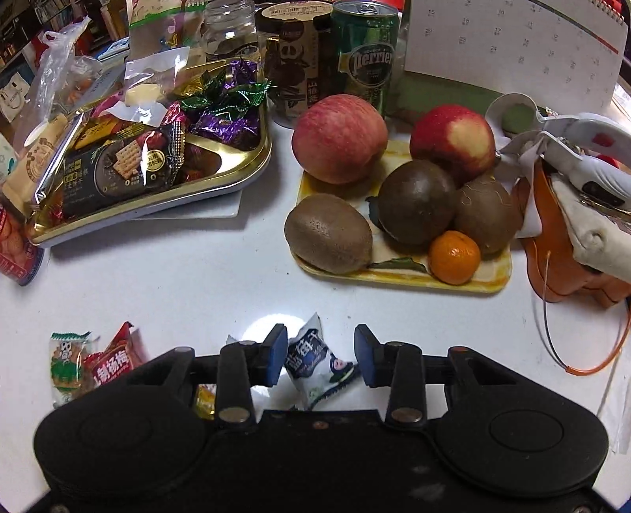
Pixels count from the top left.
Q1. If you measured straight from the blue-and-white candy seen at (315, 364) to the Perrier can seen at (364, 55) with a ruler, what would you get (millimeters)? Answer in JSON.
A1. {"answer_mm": 232}

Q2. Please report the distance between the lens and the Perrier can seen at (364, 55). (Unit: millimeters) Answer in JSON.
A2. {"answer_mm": 193}

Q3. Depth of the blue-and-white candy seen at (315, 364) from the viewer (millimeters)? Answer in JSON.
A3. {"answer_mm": 174}

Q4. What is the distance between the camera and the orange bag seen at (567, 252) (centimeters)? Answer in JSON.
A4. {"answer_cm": 17.1}

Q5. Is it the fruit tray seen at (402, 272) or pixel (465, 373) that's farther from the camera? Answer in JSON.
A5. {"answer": "fruit tray seen at (402, 272)"}

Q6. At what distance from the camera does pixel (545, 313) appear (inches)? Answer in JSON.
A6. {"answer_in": 7.7}

